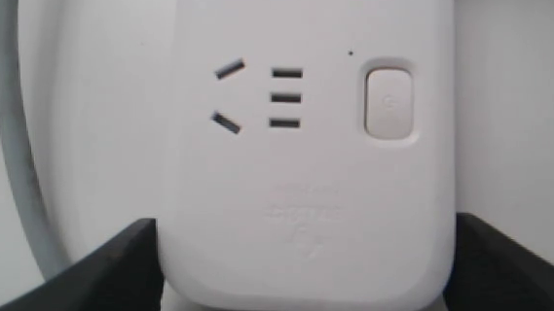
Operator: If y grows downward from the top of the photo, does the power strip have a bigger y than the switch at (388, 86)?
Robot: yes
Operator: If the photo were rotated 180 degrees, which side would the switch end up on, left or right?
Robot: left
Operator: To move the switch toward the frame edge it is already nearest, should the wrist yaw left or right?
Robot: left
